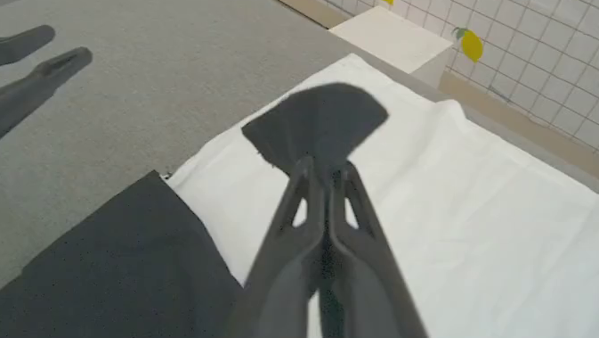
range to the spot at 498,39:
84.3 centimeters.
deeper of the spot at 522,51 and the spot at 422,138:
The spot at 522,51.
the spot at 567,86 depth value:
79.4 centimeters.
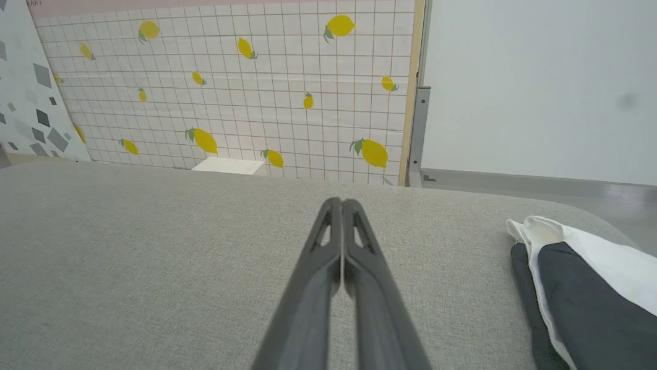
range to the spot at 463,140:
97.6 centimeters.
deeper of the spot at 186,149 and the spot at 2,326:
The spot at 186,149.
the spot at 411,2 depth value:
68.0 centimeters.
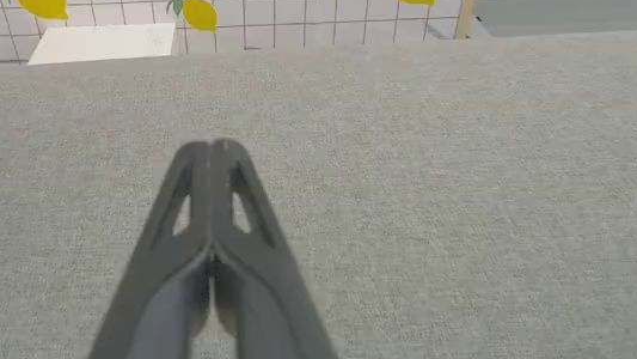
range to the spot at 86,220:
28.8 centimeters.
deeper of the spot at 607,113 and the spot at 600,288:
The spot at 607,113.
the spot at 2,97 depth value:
36.9 centimeters.
